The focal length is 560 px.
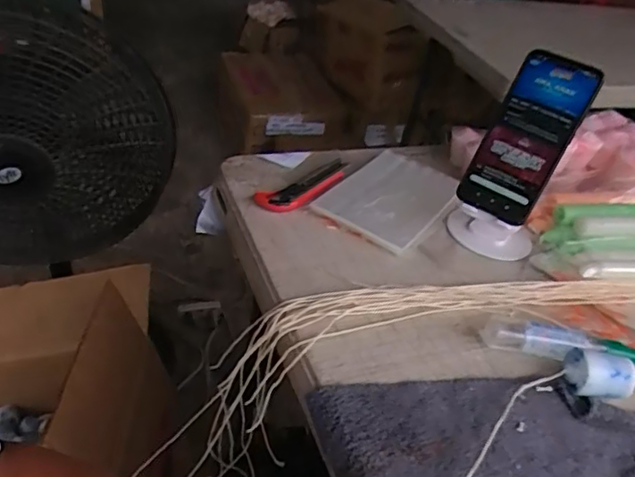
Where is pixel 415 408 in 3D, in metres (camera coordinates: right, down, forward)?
(0.074, 0.129, 0.420)

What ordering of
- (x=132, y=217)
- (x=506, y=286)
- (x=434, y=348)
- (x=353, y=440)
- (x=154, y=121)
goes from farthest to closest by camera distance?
(x=132, y=217), (x=154, y=121), (x=506, y=286), (x=434, y=348), (x=353, y=440)

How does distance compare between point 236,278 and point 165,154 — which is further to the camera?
point 236,278

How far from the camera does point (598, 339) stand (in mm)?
485

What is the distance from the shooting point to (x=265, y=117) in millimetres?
1921

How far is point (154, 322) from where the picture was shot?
143.0cm

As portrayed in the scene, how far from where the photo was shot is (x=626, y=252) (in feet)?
1.942

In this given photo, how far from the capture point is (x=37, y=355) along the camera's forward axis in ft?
2.788

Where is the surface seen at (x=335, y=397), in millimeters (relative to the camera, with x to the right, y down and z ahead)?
(13, 120, 418)

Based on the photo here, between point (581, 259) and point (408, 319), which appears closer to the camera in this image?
point (408, 319)

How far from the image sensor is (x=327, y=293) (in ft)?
1.621

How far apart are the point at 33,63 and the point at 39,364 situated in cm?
45.4

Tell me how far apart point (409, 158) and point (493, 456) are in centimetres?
42.2

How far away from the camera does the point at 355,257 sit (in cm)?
55.3

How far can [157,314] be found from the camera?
1427mm

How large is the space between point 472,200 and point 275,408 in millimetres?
479

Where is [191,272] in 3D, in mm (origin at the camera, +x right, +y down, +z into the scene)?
(-368, 100, 1618)

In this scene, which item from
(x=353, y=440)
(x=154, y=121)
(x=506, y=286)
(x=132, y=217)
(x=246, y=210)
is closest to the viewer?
(x=353, y=440)

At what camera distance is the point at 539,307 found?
21.30 inches

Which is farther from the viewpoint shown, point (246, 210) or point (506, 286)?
point (246, 210)

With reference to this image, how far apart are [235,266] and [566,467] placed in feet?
4.161

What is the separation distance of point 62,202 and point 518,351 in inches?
24.90

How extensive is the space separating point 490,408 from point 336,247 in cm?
21.5
